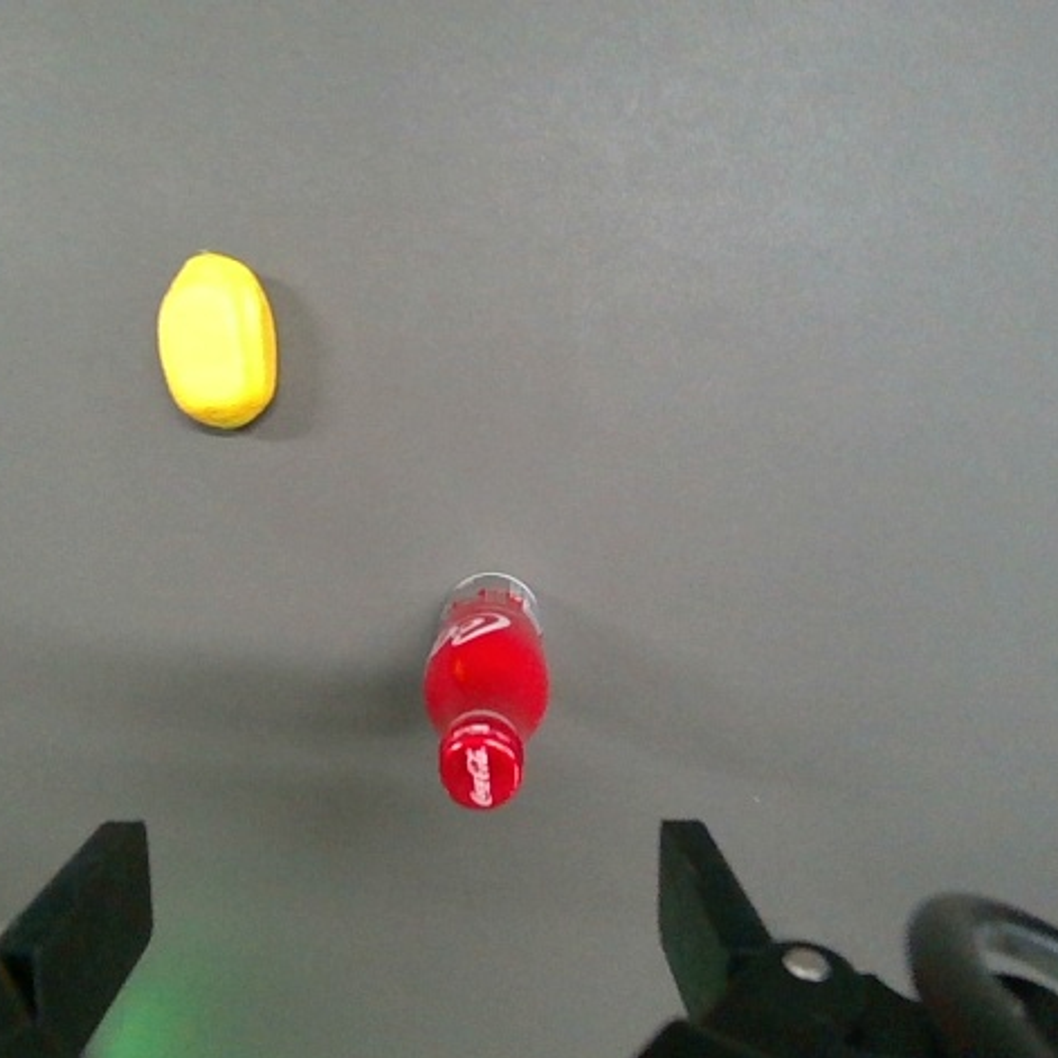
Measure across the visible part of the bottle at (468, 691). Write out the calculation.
Actual size ≈ 4.6 cm
Edge pixels: (425, 691), (546, 691)
Size in pixels = 546 - 425 = 121 px
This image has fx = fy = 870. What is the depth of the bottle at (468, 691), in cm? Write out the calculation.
Depth = focal length * actual size / size in pixels = 870 * 4.6 / 121 = 33.1 cm
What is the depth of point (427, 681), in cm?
34.0
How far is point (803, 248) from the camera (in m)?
0.417
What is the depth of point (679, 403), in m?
0.433
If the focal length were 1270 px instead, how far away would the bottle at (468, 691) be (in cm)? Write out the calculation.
Depth = focal length * actual size / size in pixels = 1270 * 4.6 / 121 = 48.3 cm
